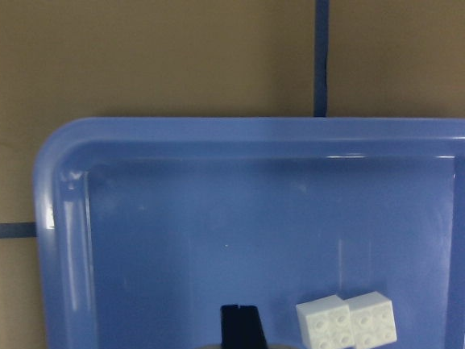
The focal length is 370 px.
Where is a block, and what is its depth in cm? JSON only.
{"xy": [324, 317], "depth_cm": 25.6}
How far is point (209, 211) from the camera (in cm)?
25.7
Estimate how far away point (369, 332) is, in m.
0.26
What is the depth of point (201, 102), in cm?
25.0
